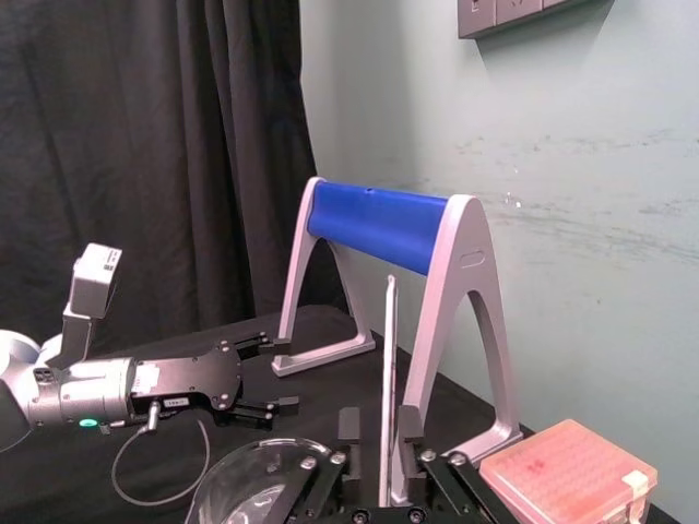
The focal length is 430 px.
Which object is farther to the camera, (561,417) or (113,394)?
(561,417)

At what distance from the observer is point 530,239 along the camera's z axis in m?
0.754

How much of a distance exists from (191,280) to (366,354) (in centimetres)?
66.3

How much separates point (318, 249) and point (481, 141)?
566mm

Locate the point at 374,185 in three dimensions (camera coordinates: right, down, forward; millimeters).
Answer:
(55, -227, 1166)

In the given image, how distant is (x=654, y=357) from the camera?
60.7 centimetres

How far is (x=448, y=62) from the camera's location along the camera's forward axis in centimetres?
83.9

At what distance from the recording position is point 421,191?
3.269 feet

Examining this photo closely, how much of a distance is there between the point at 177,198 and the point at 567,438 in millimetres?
1022

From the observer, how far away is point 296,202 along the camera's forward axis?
1080 millimetres

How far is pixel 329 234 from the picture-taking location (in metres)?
0.534

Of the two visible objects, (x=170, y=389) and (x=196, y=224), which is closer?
(x=170, y=389)

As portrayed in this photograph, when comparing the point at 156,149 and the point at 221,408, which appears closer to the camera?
the point at 221,408

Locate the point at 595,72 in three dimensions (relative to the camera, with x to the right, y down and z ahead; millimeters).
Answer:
(341, -277, 601)

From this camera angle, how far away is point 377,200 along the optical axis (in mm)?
447

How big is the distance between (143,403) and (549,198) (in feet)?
2.126

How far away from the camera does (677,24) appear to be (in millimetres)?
510

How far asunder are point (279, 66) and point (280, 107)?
94mm

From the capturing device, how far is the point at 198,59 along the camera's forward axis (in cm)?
97.9

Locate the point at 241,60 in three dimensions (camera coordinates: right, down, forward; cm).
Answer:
(-23.3, -43.4, 89.0)

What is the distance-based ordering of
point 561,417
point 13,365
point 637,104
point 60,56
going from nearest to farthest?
point 13,365, point 637,104, point 561,417, point 60,56

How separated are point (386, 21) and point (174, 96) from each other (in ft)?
1.778

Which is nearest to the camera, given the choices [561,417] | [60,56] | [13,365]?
[13,365]
